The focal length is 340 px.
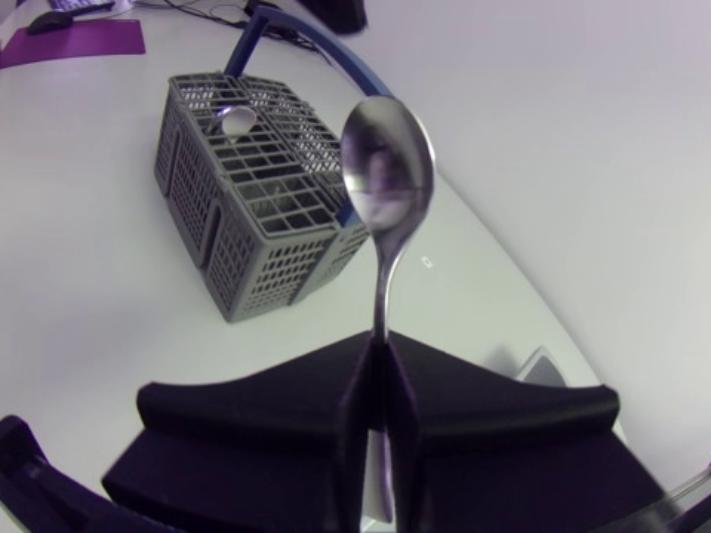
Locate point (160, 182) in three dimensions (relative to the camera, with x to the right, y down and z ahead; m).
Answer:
(-0.215, -0.088, 0.316)

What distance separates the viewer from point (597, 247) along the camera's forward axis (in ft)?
1.73

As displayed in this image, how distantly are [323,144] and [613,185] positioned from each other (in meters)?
0.54

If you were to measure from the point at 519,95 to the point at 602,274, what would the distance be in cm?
39.9

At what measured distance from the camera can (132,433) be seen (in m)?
0.18

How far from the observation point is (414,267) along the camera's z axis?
464 mm

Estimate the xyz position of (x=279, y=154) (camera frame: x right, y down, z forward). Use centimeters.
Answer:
(-6.3, -8.9, 25.6)

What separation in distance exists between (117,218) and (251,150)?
6.47 inches

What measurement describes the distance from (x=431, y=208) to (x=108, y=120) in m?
0.56

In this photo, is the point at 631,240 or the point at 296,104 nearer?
the point at 296,104

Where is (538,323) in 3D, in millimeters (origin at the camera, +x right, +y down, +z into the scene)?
(333, 109, 547)

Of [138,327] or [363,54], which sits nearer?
[138,327]

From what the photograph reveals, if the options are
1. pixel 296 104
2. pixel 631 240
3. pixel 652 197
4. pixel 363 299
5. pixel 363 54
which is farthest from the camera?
pixel 363 54

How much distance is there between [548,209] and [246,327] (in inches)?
23.07

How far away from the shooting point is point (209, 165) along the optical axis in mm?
221

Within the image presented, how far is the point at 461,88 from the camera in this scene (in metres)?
0.64

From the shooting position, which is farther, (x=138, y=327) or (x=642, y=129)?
(x=642, y=129)

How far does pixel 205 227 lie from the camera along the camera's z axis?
0.835 feet

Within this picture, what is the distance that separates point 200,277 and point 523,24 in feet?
2.40

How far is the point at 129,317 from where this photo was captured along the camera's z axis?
0.763ft

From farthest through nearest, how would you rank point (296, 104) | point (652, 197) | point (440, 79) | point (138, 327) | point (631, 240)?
point (440, 79)
point (631, 240)
point (652, 197)
point (296, 104)
point (138, 327)

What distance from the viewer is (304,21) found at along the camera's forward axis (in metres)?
0.21

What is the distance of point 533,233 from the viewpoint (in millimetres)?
616
